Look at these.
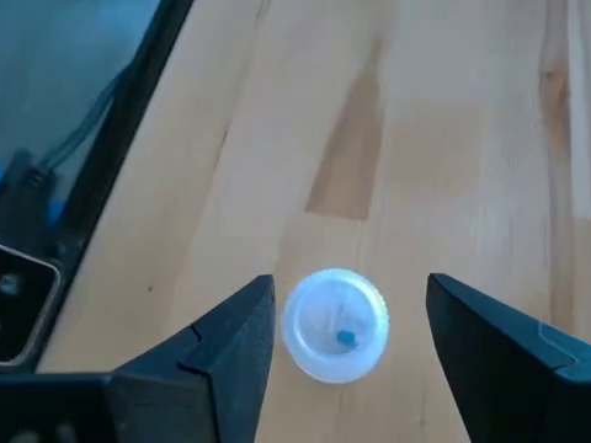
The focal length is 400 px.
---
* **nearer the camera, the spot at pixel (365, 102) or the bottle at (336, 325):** The bottle at (336, 325).
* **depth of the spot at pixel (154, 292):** 189 millimeters.
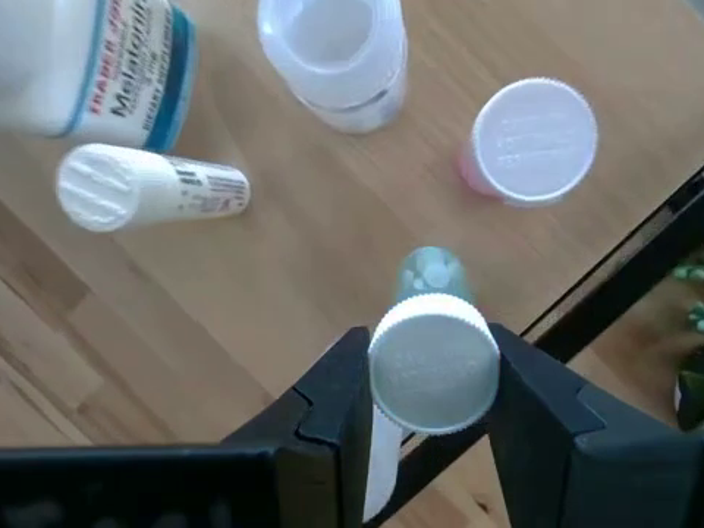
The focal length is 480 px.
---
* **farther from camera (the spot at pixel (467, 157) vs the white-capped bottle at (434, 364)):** The spot at pixel (467, 157).
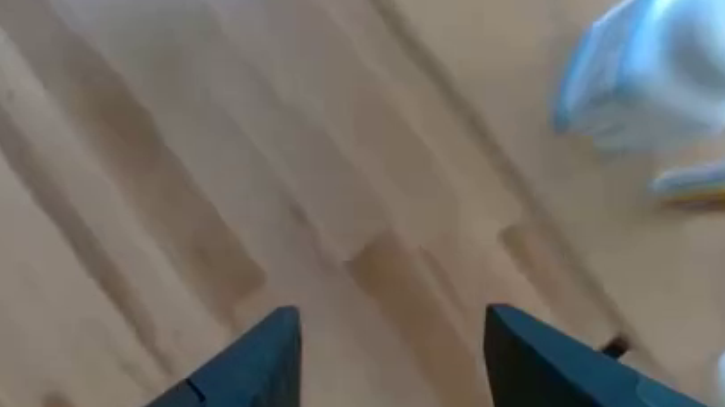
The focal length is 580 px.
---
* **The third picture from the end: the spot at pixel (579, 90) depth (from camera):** 203 millimeters.
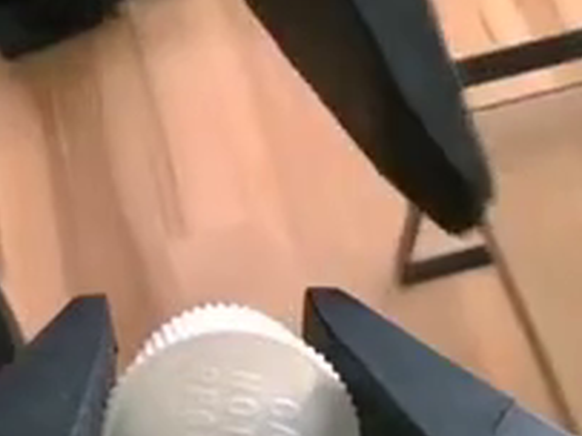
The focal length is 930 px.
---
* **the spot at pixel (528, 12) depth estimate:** 554 millimeters.
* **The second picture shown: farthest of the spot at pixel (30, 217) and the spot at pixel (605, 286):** The spot at pixel (30, 217).
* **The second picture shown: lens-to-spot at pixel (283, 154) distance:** 169 millimeters.
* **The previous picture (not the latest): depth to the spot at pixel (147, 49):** 370 millimeters.
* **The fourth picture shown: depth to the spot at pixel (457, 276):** 485 millimeters.
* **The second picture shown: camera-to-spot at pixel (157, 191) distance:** 108 millimeters.
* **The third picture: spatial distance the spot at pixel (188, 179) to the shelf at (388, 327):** 160 millimeters.
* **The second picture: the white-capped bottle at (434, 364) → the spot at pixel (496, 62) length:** 114 millimeters.
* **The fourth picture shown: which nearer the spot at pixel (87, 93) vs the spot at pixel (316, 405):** The spot at pixel (316, 405).
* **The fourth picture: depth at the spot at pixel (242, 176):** 509 millimeters.
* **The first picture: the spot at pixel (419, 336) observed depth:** 168 millimeters.
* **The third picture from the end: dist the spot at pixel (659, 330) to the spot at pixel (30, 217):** 440 millimeters.
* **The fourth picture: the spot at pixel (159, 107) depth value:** 528 millimeters.
